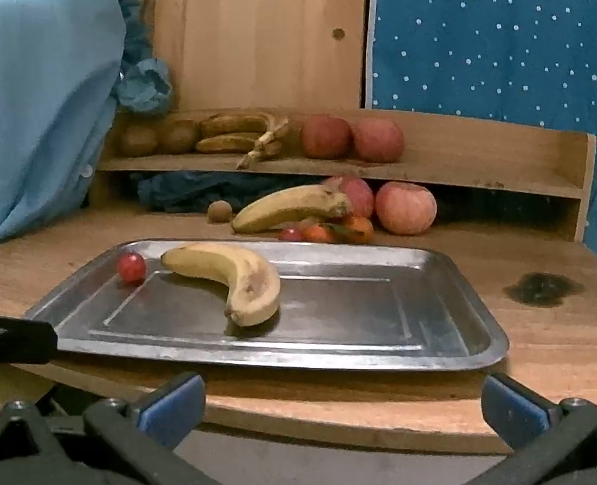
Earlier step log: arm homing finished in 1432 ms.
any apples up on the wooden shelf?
Yes, there are apples on the shelf.
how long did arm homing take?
Arm homing took 1432 ms.
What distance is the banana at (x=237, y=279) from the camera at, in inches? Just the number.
11.0
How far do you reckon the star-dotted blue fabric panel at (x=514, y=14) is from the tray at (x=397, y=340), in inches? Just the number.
20.1
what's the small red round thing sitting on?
It's sitting on the metal tray.
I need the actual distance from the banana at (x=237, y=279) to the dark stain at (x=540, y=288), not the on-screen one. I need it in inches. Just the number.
9.7
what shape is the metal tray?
Rectangular with rounded corners
